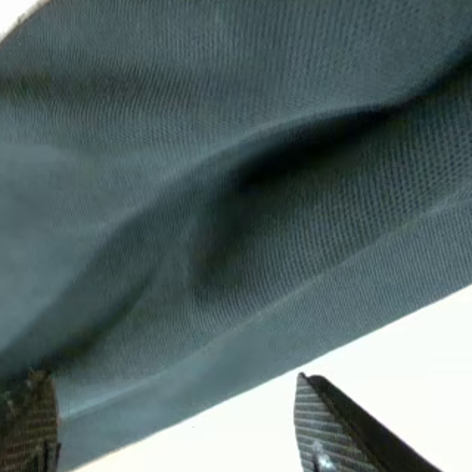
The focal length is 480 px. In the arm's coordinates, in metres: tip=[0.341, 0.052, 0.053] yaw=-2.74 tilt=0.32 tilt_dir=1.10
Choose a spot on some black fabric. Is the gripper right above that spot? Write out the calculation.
Black fabric: pixel (154, 242)
Spot straight below the gripper: (240, 213)
Offset right in the image ~ -0.025 m
Offset up in the image ~ -0.007 m
Image right, in the arm's axes = (cos(yaw), sin(yaw)) = (cos(-2.74), sin(-2.74)) = (-0.920, -0.391)
Image up, in the arm's axes = (-sin(yaw), cos(yaw)) = (0.391, -0.920)
Move = offset right * image right + offset up * image up = -0.025 * (-0.920, -0.391) + (-0.007) * (0.391, -0.920) = (0.020, 0.016) m
Target = tip + move = (0.341, 0.052) + (0.020, 0.016) = (0.361, 0.068) m
Length of the move = sqrt(0.020**2 + 0.016**2) = 0.026 m
Lined up (within 0.02 m)? 0.026 >= 0.02, so no
